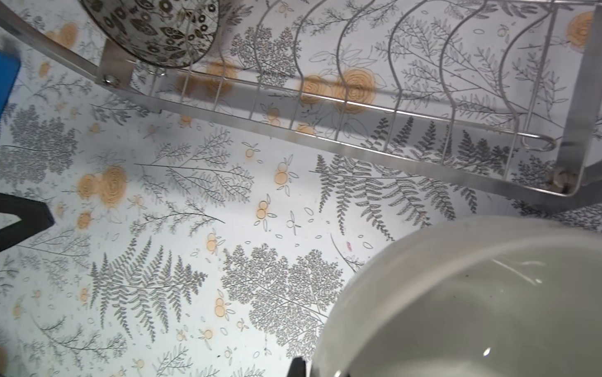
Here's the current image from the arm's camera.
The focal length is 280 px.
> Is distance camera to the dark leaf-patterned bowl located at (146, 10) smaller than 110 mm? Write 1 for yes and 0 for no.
0
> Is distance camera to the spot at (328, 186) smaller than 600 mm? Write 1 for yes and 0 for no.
1
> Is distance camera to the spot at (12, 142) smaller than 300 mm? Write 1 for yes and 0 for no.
0
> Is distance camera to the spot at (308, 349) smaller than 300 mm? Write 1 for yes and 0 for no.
1
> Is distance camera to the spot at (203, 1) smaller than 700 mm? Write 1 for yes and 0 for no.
1
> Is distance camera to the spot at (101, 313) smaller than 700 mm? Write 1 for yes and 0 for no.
1
